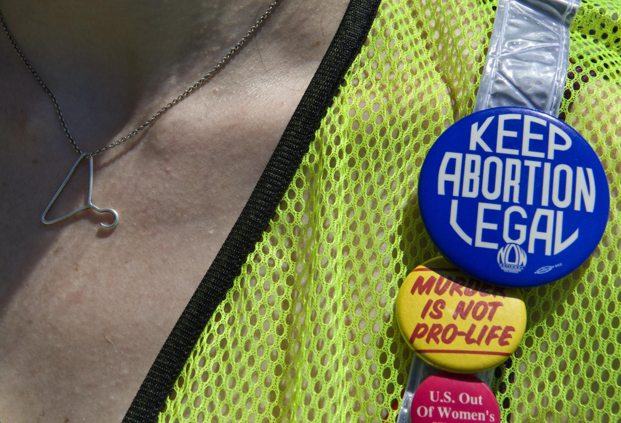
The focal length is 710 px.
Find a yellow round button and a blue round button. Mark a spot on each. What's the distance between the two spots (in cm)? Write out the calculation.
Yellow round button: at (458, 318), depth ≈ 20.4 cm
Blue round button: at (513, 196), depth ≈ 20.5 cm
Offset across the image ≈ 3.8 cm
Depth offset = 20.5 - 20.4 = 0.1 cm
Straight-line distance = √(offset across the image² + depth offset²) = √(3.8² + 0.1²) = 3.8 cm
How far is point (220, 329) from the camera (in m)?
0.224
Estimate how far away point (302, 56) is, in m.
0.261
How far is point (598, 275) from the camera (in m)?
0.210
